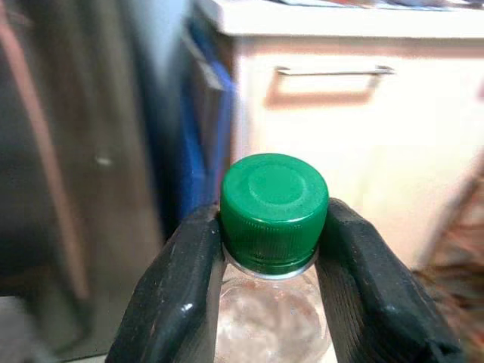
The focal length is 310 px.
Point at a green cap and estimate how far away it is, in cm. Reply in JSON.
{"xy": [274, 198], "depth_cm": 7.6}
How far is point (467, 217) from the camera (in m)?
0.823
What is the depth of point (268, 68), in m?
0.494
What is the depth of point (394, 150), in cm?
65.5
